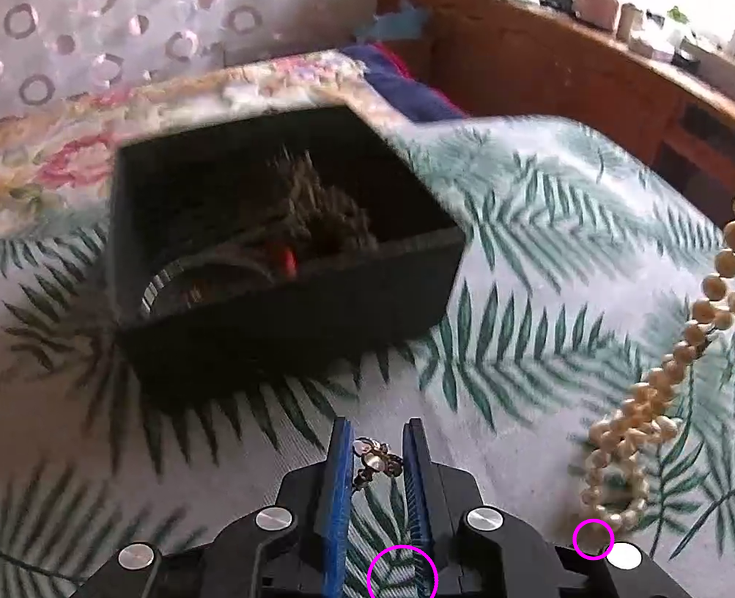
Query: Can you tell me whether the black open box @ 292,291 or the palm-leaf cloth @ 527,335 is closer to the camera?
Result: The black open box
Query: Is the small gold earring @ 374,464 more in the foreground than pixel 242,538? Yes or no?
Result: No
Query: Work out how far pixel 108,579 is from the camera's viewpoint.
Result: About 0.053 m
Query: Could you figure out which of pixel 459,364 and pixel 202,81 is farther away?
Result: Pixel 202,81
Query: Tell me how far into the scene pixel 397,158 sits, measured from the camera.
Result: About 0.194 m
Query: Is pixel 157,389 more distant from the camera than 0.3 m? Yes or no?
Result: No
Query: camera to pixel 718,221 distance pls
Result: About 0.957 m
